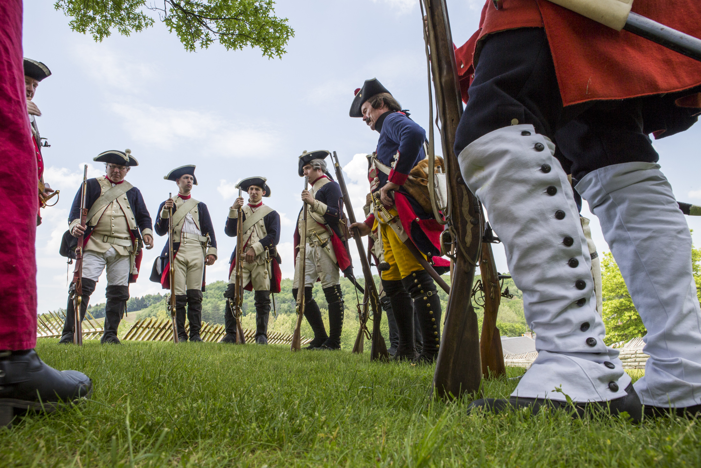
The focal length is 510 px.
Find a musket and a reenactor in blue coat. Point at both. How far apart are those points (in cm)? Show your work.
Musket: pixel (366, 273), depth ≈ 338.0 cm
Reenactor in blue coat: pixel (408, 215), depth ≈ 304.2 cm
Offset in the image plane ≈ 43.6 cm
Depth offset = 338.0 - 304.2 = 33.8 cm
Distance = √(offset in the image plane² + depth offset²) = √(43.6² + 33.8²) = 55.2 cm
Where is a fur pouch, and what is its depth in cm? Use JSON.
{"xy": [422, 182], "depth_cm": 307.5}
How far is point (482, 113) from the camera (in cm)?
148.9
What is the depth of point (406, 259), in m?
3.116
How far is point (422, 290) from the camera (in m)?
3.031
